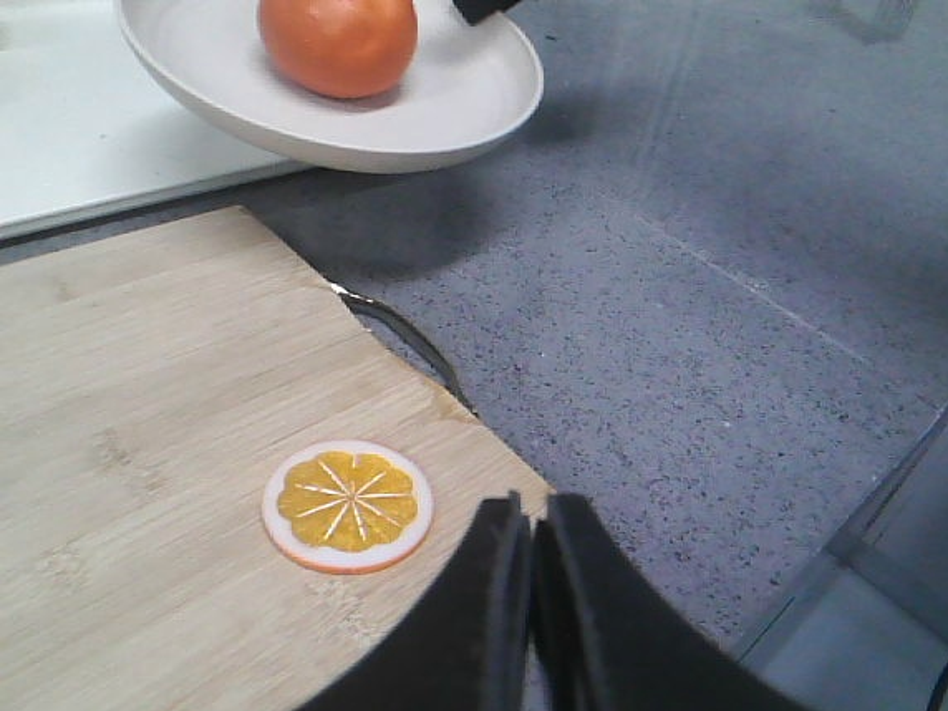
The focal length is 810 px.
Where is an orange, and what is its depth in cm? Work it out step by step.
Location: (340, 48)
Opposite edges: (267, 49), (413, 49)
Apparent size = 413 - 267 = 146 px
Physical size ~ 6.9 cm
Distance from the camera = focal length * physical size / apparent size = 810 * 6.9 / 146 = 38.3 cm
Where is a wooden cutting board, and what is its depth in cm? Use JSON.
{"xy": [178, 355], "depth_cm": 32.8}
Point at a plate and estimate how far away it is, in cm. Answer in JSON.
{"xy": [473, 83], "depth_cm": 44.2}
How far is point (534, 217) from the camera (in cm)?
49.3
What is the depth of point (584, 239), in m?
0.484
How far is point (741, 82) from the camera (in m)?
0.734
